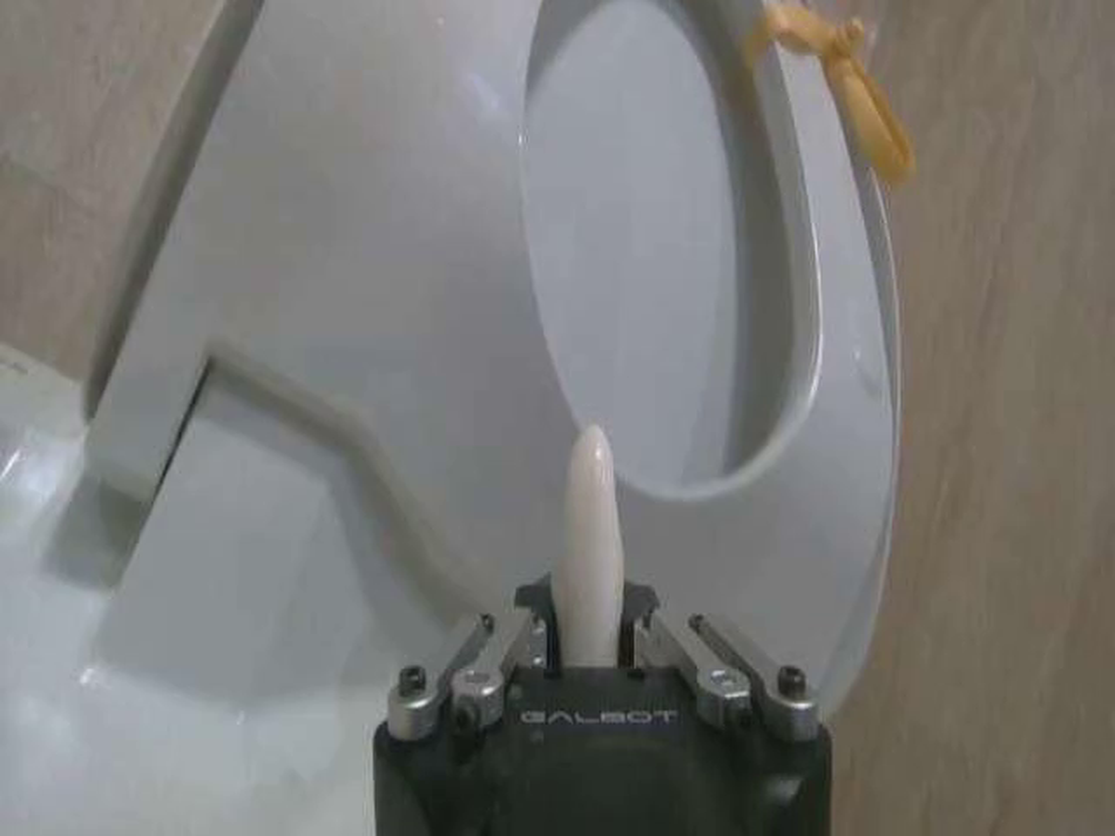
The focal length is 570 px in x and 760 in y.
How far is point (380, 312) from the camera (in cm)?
21.7
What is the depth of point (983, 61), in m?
0.710
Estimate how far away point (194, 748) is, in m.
0.198
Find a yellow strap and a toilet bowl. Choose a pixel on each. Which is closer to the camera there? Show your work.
Yellow strap: pixel (892, 147), depth ~ 42.4 cm
Toilet bowl: pixel (474, 230), depth ~ 22.4 cm
Compare the depths: 22.4 < 42.4
Closer: toilet bowl
